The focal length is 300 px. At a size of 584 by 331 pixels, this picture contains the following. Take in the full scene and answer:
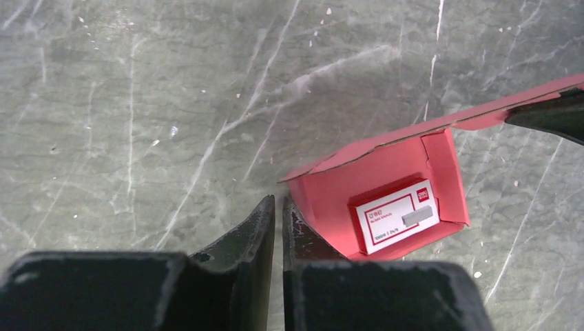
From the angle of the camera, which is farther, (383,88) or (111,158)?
(383,88)

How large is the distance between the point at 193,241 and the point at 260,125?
9.1cm

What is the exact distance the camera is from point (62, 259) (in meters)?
0.03

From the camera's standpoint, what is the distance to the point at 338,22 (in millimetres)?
226

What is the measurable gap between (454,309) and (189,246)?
19.2 centimetres

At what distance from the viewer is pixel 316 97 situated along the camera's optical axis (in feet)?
0.73

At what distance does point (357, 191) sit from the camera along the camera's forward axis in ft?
0.75

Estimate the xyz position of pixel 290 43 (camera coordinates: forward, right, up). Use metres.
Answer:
(0.215, 0.000, 0.090)

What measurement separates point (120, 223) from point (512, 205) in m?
0.33

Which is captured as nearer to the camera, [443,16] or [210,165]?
[210,165]

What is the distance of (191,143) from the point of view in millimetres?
197

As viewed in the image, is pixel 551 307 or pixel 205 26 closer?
pixel 205 26

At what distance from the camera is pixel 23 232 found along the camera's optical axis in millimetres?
171

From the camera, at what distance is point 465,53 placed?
0.858 ft

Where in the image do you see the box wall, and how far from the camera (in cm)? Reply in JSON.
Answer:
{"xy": [358, 172], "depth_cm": 23.0}

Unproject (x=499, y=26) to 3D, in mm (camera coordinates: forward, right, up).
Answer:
(272, 193, 130)

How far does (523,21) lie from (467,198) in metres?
0.18

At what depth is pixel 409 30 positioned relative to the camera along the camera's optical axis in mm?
244
